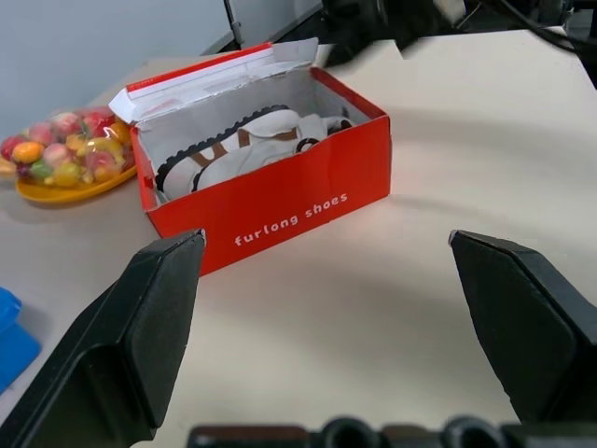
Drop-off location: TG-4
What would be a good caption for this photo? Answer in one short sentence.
An open red box of white shoes sits on a pale table near a plate of colorful fruit.
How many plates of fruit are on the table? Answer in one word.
One
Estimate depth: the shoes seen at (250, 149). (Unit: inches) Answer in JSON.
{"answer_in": 12.2}
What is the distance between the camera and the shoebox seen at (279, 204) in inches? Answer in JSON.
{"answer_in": 11.4}
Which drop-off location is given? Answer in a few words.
TG-4
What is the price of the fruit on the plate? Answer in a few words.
Can't tell from the photo
